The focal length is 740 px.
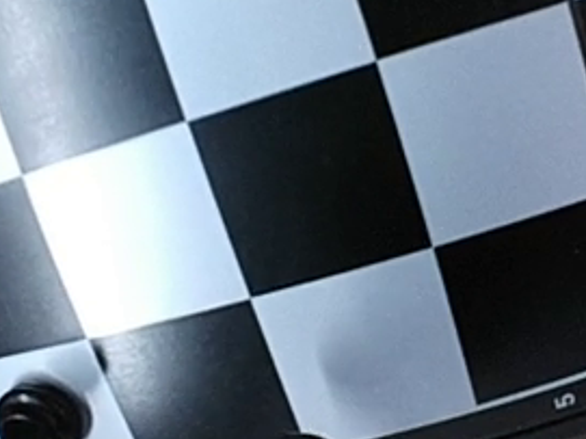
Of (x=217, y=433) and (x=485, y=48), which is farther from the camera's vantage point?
(x=217, y=433)

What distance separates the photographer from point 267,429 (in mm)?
131

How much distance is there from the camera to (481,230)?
0.117 metres

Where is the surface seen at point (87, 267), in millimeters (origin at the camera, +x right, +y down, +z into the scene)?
(-36, 9, 125)

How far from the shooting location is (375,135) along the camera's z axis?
11.4 cm

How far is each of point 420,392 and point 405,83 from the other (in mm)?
54

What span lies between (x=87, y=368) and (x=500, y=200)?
7.9 cm

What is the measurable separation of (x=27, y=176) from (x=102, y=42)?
0.089 feet

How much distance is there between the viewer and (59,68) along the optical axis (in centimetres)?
11.5

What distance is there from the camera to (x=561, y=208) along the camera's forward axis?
0.114 m

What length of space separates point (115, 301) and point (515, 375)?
7.1 centimetres

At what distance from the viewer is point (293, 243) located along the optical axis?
0.120m

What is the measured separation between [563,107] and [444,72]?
0.066 feet

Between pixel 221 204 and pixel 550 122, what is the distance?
0.054 metres

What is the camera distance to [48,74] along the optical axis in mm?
115

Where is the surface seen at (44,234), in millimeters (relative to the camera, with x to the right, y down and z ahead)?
(-43, 3, 124)

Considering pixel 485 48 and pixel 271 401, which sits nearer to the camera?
pixel 485 48

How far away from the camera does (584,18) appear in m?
0.105

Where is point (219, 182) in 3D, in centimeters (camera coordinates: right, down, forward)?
(-1.2, -0.6, 11.8)

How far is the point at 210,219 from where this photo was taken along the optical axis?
120mm

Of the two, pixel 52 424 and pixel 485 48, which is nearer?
pixel 485 48
